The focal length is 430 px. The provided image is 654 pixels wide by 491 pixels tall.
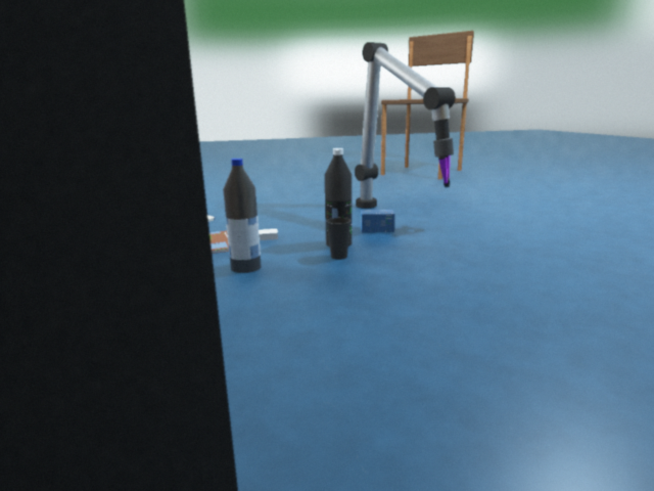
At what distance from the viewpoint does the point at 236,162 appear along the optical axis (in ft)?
3.727

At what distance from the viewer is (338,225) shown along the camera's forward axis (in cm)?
124.9

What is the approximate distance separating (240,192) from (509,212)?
1.192 metres

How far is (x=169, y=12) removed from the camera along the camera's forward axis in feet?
0.649

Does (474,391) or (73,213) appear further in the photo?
(474,391)

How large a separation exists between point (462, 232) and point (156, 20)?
1452mm

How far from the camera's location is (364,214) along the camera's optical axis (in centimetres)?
153.6

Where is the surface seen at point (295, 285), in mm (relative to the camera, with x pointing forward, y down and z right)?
(1114, 105, -81)

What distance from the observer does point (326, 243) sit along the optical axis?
142.5cm

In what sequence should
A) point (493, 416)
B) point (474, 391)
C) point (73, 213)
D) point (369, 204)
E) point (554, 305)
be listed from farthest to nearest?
point (369, 204), point (554, 305), point (474, 391), point (493, 416), point (73, 213)

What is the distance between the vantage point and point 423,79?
4.911 ft

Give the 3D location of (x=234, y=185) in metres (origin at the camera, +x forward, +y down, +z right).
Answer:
(1.134, -0.158, -0.244)

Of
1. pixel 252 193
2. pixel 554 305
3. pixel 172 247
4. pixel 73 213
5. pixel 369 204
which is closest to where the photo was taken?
pixel 73 213

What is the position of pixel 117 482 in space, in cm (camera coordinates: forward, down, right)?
(22.2, 12.2, -10.8)

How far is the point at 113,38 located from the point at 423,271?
1.082 metres

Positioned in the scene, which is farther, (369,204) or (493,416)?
(369,204)

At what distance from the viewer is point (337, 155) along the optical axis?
1333 mm

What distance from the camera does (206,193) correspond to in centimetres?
229.9

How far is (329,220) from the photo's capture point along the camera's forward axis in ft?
4.264

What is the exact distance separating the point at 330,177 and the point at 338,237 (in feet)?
0.662

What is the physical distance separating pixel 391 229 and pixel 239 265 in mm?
604

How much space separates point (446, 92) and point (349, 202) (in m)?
0.495
